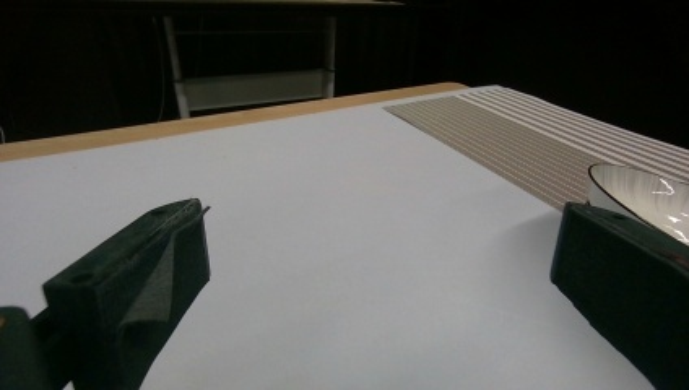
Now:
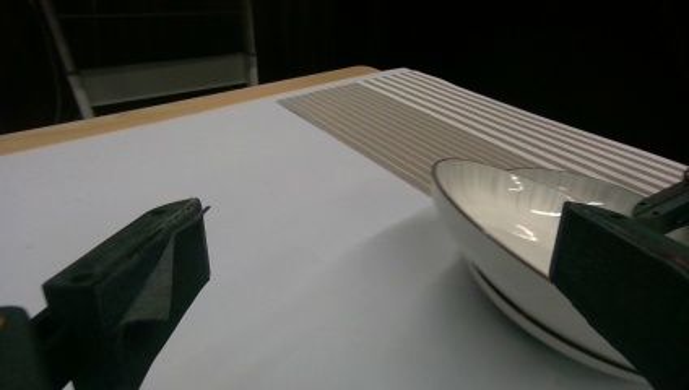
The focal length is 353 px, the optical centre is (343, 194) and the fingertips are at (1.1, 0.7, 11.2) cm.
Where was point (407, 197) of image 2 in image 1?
[523, 204]
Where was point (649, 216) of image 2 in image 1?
out of view
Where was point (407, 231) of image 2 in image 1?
[520, 239]
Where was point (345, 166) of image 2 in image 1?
[456, 169]
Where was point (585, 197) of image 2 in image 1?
out of view
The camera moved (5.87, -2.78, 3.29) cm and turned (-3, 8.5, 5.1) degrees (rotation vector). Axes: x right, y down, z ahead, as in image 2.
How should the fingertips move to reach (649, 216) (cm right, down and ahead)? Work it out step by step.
In image 1: out of view, so can't triangulate
Estimated depth: about 23.5 cm
Right of the camera: about 20.6 cm
Down from the camera: about 1.5 cm
Offset = (right, down, depth) - fingertips = (20.6, 1.5, 23.5) - (1.1, 0.7, 11.2) = (19.5, 0.8, 12.3) cm
Between the fingers? no
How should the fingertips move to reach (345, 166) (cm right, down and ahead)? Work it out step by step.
In image 1: (456, 169)
Lens distortion: small
Corrected for the turn = (456, 169) rotated by (3, -8.5, -5.1) degrees = (398, 144)
Parallax in x = 398 - 345 = 53 px
Pixels from centre = 398 - 343 = 55 px
Depth = (focal length * move right - pixels from centre * move ahead) / parallax = (353 * 5.87 - 55 * 3.29) / 53 = (2072.11 - 180.95) / 53 = 1891.16 / 53 = 35.7 cm
Right of the camera = (x - centre x) * depth / focal length = (345 - 343) * 35.7 / 353 = 0.2 cm
Down from the camera = (y - centre y) * depth / focal length = (166 - 194) * 35.7 / 353 = -2.8 cm
Offset = (right, down, depth) - fingertips = (0.2, -2.8, 35.7) - (1.1, 0.7, 11.2) = (-0.9, -3.5, 24.5) cm
Between the fingers? no
